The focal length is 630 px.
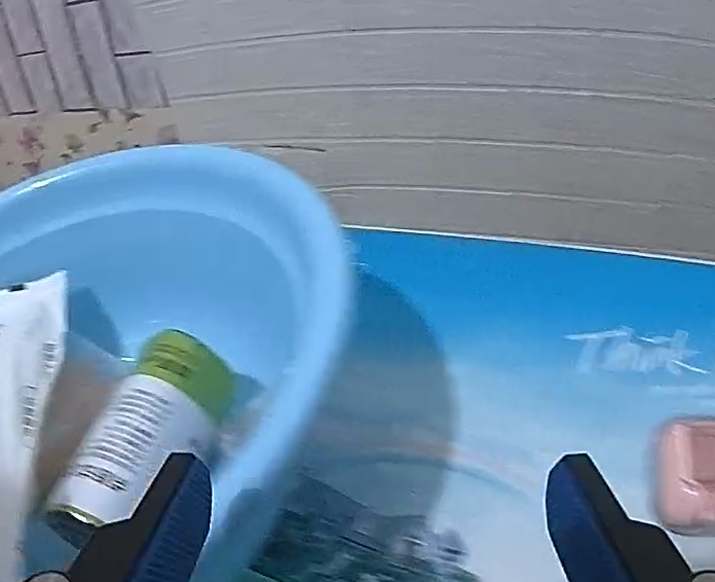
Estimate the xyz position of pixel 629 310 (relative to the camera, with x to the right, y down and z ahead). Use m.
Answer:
(0.138, 0.010, 0.300)

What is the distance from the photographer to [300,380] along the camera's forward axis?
0.165 metres

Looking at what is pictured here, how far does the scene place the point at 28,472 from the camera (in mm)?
212

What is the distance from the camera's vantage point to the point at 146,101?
35.58 inches

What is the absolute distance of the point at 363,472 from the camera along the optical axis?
25.3 cm

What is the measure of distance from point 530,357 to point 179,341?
0.159 metres

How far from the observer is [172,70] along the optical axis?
84.9cm

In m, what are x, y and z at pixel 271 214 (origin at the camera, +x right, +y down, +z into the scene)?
(-0.035, -0.031, 0.253)

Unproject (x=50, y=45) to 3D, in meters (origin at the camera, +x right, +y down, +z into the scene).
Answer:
(-0.499, -0.396, 0.878)

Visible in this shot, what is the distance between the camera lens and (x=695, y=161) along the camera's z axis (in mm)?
697

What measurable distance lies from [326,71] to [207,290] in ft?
1.850

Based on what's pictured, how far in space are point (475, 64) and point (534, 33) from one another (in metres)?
0.084

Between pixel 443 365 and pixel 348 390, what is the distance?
46 mm

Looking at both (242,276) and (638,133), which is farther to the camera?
(638,133)

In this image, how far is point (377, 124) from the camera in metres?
0.815

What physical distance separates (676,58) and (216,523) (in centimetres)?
70.4

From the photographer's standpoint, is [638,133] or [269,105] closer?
[638,133]

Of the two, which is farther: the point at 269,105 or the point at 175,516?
the point at 269,105

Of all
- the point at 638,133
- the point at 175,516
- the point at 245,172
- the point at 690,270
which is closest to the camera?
the point at 175,516

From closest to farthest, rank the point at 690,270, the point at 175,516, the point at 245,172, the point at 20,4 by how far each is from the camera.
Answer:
the point at 175,516, the point at 245,172, the point at 690,270, the point at 20,4

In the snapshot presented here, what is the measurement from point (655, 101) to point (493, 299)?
502 millimetres

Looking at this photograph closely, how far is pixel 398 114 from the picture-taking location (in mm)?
796

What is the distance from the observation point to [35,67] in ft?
3.007
